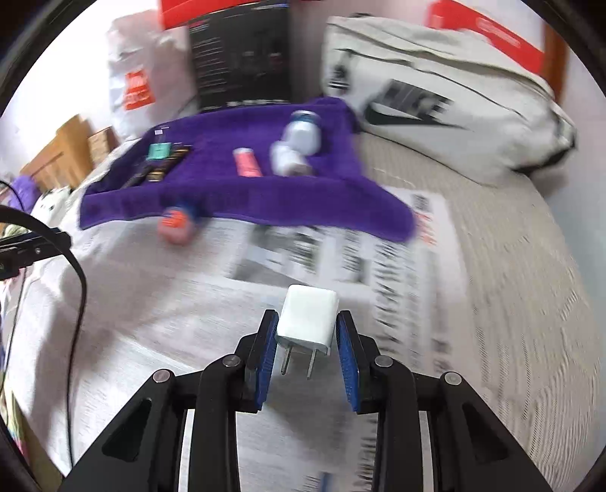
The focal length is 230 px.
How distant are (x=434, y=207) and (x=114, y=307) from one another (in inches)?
11.71

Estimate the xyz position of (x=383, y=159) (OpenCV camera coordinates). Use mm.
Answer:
(93, -120, 258)

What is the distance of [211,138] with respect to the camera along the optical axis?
30.2 centimetres

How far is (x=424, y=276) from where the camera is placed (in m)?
0.15

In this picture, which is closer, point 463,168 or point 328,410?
point 328,410

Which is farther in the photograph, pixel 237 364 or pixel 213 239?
pixel 213 239

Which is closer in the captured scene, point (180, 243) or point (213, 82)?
point (180, 243)

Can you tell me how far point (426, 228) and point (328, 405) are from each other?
0.15 metres

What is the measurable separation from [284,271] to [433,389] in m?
0.12

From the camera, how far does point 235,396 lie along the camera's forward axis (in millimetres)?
64

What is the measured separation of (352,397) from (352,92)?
1.130ft

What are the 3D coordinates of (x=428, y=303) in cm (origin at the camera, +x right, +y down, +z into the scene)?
(8.3, 3.2, 14.3)

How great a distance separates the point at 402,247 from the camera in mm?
172

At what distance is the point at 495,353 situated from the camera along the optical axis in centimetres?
11.6

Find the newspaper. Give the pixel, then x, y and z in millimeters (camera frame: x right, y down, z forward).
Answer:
[303, 250], at (-3, -5, 176)

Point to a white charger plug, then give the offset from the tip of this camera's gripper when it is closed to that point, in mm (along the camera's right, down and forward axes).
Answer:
(308, 322), offset (-1, -8, -28)

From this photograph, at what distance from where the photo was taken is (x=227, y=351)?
12.8 centimetres

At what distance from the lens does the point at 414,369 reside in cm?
11.7

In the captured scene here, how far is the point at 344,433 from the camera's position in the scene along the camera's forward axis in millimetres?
97
